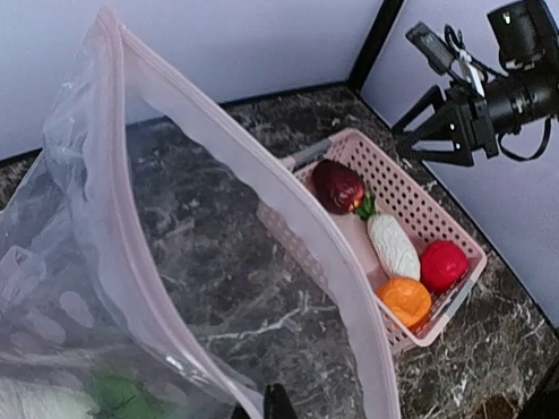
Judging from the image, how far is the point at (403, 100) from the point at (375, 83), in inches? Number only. 3
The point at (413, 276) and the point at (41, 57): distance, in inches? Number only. 23
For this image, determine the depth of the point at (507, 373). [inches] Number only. 20
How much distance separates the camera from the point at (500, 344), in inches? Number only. 21
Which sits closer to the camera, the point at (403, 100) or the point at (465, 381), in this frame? point at (465, 381)
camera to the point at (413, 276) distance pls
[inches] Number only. 20
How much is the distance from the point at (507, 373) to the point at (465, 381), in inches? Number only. 4
